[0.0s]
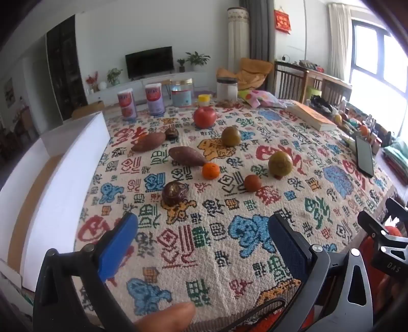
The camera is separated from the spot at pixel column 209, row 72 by 259 centimeters.
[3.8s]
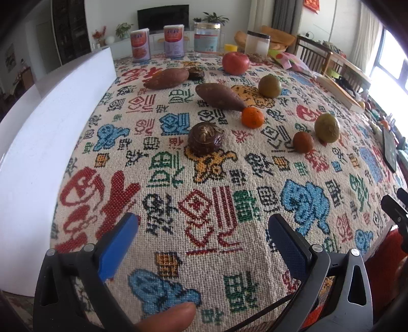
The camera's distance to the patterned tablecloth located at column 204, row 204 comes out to 15 centimeters.
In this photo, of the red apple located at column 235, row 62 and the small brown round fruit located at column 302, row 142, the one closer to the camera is the small brown round fruit.
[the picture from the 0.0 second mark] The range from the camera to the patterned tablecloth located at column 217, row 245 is 20 centimeters.
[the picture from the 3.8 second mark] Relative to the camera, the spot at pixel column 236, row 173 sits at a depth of 17 centimeters.
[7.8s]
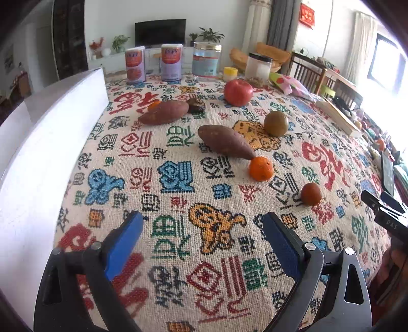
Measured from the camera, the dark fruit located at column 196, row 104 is 28 centimeters away.
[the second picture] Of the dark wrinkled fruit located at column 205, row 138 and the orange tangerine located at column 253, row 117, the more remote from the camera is the orange tangerine.
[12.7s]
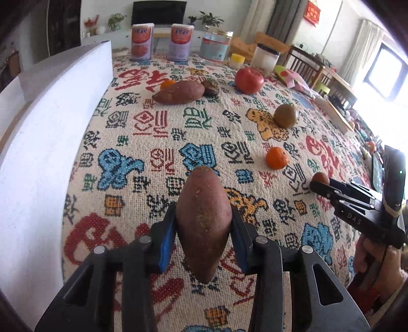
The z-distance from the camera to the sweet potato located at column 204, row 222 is 9 centimeters.
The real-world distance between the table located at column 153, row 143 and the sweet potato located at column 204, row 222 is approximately 13 centimeters.
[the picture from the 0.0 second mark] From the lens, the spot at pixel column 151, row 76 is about 244 centimeters away.
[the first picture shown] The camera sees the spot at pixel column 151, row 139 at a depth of 37 centimeters.
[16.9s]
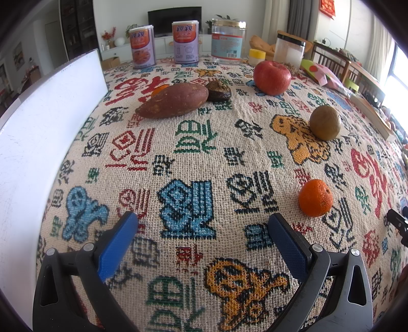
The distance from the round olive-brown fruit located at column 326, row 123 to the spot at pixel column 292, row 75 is 29 centimeters.
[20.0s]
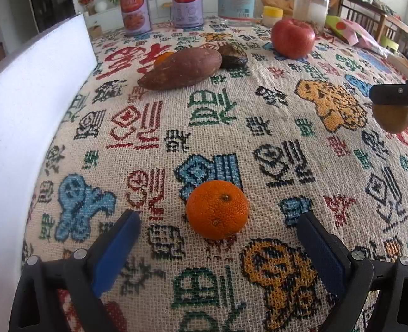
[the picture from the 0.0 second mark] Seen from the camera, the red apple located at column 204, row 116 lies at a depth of 42 centimeters.
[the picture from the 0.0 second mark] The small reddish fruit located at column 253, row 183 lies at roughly 26 centimeters from the camera.
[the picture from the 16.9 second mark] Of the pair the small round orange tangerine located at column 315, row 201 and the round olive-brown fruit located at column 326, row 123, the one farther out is the round olive-brown fruit.
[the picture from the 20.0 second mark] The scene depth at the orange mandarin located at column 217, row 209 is 9 centimeters.
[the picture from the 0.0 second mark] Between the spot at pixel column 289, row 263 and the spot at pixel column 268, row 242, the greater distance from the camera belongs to the spot at pixel column 268, row 242.
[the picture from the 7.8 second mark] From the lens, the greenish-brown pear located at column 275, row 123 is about 25 centimeters away.
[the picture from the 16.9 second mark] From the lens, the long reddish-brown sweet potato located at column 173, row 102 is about 16 centimeters away.
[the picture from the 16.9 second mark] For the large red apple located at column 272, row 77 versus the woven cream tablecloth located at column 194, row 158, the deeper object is the large red apple.
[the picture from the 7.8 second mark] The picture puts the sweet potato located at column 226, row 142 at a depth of 20 centimeters.
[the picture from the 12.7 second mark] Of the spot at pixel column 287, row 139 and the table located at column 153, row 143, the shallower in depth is the table located at column 153, row 143.
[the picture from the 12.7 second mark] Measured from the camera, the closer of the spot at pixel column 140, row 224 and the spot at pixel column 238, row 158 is the spot at pixel column 140, row 224.
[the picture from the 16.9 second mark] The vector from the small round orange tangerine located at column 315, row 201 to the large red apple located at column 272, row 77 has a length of 20 centimeters.
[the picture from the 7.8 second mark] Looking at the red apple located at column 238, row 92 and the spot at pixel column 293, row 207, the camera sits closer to the spot at pixel column 293, row 207.
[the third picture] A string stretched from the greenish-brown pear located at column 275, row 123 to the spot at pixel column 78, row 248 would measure 34 centimeters.
